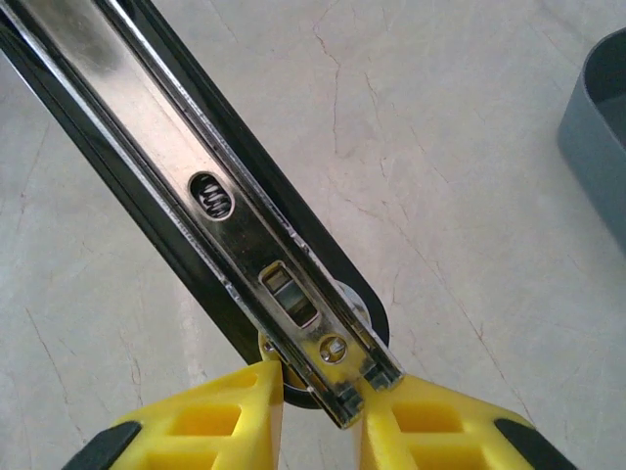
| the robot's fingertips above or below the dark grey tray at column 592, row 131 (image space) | Below |
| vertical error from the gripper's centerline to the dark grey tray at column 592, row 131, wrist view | Up: 43 mm |
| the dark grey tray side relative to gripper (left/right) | Right |
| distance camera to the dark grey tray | 152 mm |
